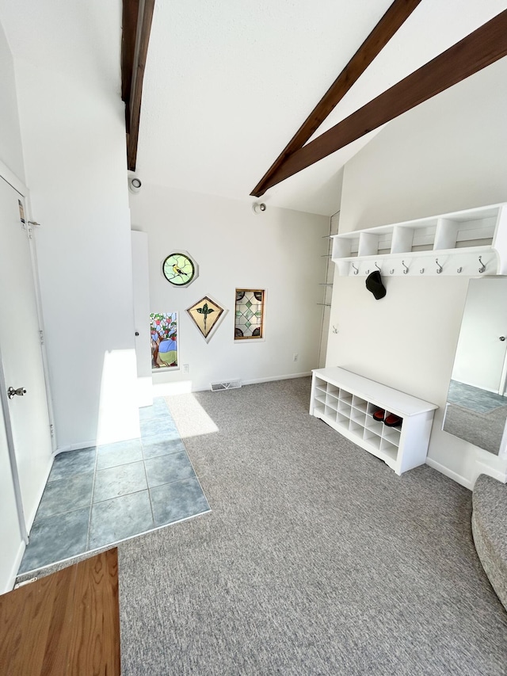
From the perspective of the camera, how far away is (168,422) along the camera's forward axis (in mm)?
3311

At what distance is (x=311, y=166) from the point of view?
3.35m

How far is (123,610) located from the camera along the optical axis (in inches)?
55.9

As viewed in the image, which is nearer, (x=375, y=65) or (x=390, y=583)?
(x=390, y=583)

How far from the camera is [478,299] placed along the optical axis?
220 cm

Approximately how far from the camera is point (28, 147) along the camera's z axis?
219cm

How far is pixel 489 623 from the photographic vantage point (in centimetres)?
144

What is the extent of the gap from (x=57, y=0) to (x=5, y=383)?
2.32m

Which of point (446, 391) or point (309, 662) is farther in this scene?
point (446, 391)

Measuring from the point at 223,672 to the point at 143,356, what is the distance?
9.56 feet

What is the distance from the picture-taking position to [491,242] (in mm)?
2082

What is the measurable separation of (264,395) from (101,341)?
236 centimetres

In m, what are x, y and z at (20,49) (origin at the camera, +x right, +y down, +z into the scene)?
(-1.64, -2.02, 2.01)

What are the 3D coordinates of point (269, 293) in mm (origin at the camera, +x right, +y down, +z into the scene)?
(255, -697, 4496)

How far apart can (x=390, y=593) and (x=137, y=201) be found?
4165 mm

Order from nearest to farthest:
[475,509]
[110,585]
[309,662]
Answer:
[110,585] → [309,662] → [475,509]

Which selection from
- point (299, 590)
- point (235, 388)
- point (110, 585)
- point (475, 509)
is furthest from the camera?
point (235, 388)

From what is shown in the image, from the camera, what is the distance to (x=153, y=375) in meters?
3.93

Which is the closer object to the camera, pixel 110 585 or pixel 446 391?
pixel 110 585

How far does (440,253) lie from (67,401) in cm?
345

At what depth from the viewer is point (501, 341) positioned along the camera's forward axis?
210cm

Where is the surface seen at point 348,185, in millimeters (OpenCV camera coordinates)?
(1106, -1777, 3342)

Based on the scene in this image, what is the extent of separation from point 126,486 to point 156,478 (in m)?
0.23
